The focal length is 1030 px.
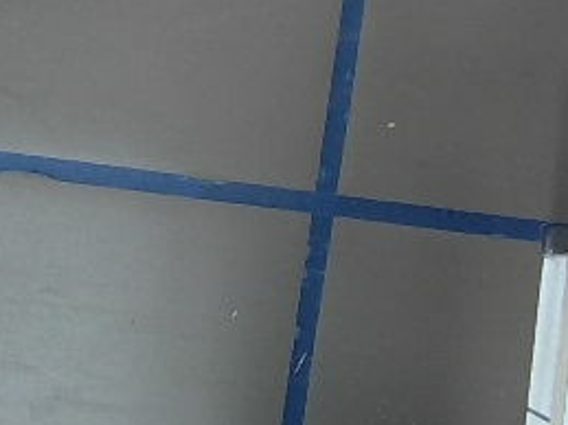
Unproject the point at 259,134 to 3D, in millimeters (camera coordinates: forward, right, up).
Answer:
(457, -11, 34)

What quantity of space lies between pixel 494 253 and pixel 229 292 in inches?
4.73

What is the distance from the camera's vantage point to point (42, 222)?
45.2 centimetres

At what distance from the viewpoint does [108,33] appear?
0.450 meters

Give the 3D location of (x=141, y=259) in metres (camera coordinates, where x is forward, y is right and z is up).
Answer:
(0.456, -0.064, -0.021)

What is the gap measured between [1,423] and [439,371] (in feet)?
0.659

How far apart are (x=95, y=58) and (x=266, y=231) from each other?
0.107 metres

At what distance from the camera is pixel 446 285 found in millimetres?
466

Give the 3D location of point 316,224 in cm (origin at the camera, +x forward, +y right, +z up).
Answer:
(46.1, 1.4, -0.6)

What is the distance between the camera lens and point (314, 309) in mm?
462

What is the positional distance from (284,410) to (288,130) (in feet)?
0.416

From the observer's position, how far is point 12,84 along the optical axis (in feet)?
1.471

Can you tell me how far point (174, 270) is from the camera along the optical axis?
1.500 ft

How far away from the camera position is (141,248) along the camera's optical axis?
1.495 ft

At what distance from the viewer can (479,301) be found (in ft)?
1.533

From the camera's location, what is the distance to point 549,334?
1.159 feet

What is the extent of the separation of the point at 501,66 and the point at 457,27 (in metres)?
0.026

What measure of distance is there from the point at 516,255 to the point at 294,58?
0.133 meters
